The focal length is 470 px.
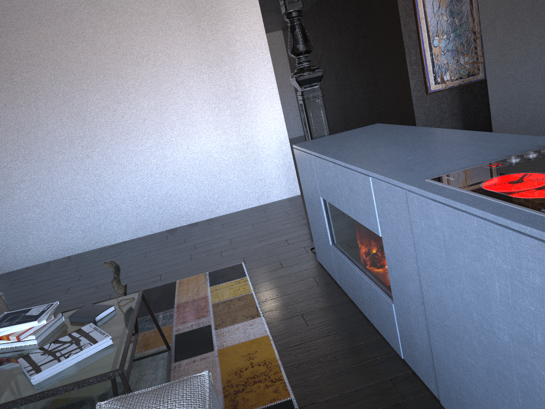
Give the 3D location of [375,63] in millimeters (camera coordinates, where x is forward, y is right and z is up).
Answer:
(6154, 1343, 1882)

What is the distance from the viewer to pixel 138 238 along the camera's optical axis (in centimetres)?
516

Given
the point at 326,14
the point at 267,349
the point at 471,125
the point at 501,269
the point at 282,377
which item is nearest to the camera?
the point at 501,269

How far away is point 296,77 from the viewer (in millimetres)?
3186

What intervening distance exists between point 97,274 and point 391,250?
318 centimetres

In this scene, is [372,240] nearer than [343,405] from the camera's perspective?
No

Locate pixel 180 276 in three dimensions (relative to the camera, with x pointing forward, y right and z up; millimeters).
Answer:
(3676, -715, -534)

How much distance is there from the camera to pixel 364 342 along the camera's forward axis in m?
2.22

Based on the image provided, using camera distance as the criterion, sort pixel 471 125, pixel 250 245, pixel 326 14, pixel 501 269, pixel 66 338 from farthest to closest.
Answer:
pixel 326 14
pixel 471 125
pixel 250 245
pixel 66 338
pixel 501 269

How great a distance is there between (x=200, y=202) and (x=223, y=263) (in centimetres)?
164

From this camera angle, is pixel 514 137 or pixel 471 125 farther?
pixel 471 125

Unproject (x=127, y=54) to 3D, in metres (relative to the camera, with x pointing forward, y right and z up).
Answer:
(4.79, -1.47, 1.55)

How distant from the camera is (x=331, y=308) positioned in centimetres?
261

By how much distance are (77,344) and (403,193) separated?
1.37m

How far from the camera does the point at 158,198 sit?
16.9 feet

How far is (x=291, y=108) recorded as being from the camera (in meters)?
11.1

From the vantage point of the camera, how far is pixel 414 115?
18.0 feet

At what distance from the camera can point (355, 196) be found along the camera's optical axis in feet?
6.75

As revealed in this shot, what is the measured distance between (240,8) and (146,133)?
5.32 ft

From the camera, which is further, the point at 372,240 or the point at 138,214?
the point at 138,214

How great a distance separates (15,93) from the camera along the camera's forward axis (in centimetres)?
469

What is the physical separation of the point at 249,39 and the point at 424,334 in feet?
13.3

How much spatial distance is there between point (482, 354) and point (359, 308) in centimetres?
122
